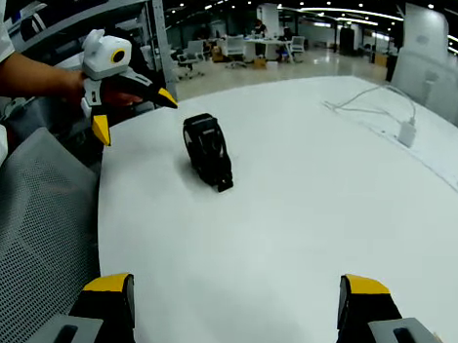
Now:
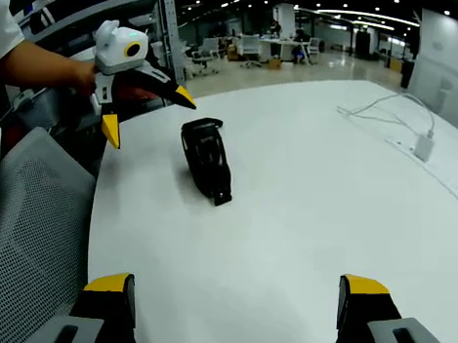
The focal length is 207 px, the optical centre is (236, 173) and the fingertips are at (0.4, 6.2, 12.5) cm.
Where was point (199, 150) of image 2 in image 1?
[202, 141]
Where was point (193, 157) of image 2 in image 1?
[195, 148]
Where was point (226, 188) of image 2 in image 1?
[227, 175]
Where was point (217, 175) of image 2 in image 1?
[218, 165]
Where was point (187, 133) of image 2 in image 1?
[188, 127]
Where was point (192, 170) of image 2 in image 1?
[194, 161]
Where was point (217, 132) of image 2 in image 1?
[217, 124]
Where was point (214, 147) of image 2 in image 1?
[216, 138]
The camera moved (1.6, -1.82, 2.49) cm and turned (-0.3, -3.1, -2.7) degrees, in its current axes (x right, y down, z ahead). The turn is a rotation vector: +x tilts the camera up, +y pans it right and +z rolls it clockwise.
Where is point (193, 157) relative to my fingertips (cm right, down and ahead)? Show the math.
Same point in image 1: (195, 148)
Lens distortion: small
With the camera's turn undone = (195, 148) rotated by (0.3, 3.1, 2.7) degrees = (208, 146)
Shift in x = 208 - 193 = 15 px
Pixels from centre = 208 - 236 = -28 px
Depth = (focal length * move right - pixels from centre * move ahead) / shift = (207 * 1.6 - (-28) * 2.49) / 15 = (331.2 - (-69.72)) / 15 = 400.92 / 15 = 26.7 cm
Right of the camera = (x - centre x) * depth / focal length = (193 - 236) * 26.7 / 207 = -5.5 cm
Down from the camera = (y - centre y) * depth / focal length = (157 - 173) * 26.7 / 207 = -2.1 cm
Offset = (right, down, depth) - fingertips = (-5.5, -2.1, 26.7) - (0.4, 6.2, 12.5) = (-5.9, -8.3, 14.2) cm
Would closing now pinch that exact spot? no
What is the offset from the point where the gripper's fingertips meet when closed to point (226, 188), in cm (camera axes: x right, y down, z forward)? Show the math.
Same point in image 1: (227, 175)
Lens distortion: small
With the camera's turn undone = (227, 175) rotated by (0.3, 3.1, 2.7) degrees = (238, 174)
Shift in y = 174 - 188 = -14 px
Pixels from centre = 174 - 173 = 1 px
Depth = (focal length * move down - pixels from centre * move ahead) / shift = (207 * (-1.82) - 1 * 2.49) / (-14) = (-376.74 - 2.49) / (-14) = -379.23 / (-14) = 27.1 cm
Right of the camera = (x - centre x) * depth / focal length = (226 - 236) * 27.1 / 207 = -1.3 cm
Down from the camera = (y - centre y) * depth / focal length = (188 - 173) * 27.1 / 207 = 2.0 cm
Offset = (right, down, depth) - fingertips = (-1.3, 2.0, 27.1) - (0.4, 6.2, 12.5) = (-1.7, -4.2, 14.6) cm
Would closing now pinch that exact spot? no
